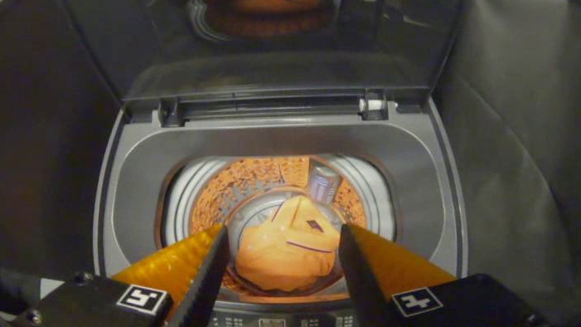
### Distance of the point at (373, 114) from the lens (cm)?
28.0 cm.

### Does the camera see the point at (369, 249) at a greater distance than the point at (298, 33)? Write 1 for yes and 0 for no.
0

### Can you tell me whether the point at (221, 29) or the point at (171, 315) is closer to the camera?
The point at (171, 315).

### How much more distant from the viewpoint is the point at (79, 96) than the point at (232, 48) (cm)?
6.1 cm.

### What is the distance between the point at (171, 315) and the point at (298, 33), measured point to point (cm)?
22.7 cm.

